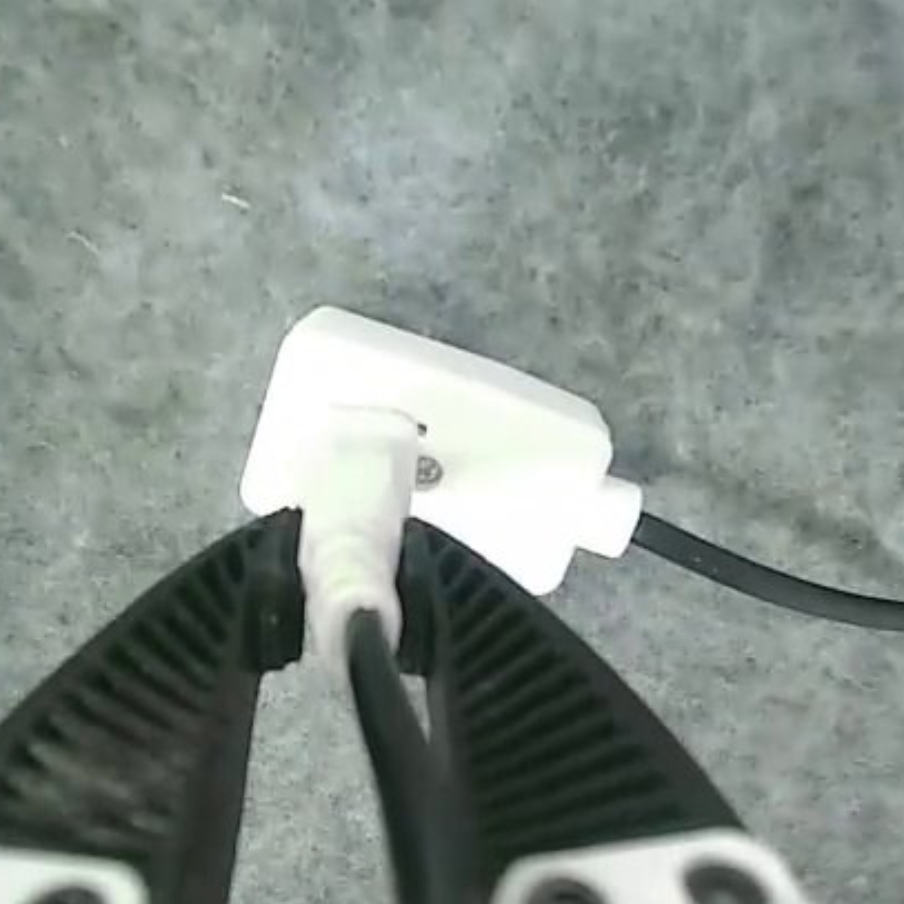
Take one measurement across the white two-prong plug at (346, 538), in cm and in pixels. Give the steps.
Real span: about 1.2 cm
Opposite edges: (304, 534), (399, 545)
Span in the image = sqrt((399 - 304)^2 + (545 - 534)^2) = 96 px
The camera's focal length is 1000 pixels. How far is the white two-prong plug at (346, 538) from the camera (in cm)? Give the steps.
Distance from the camera = focal length * real span / span in the image = 1000 * 1.2 / 96 = 12.5 cm
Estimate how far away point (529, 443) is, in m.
0.14
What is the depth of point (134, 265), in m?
0.15
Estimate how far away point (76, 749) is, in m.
0.09
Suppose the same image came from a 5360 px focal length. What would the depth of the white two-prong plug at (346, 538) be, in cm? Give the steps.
Distance from the camera = focal length * real span / span in the image = 5360 * 1.2 / 96 = 67.0 cm
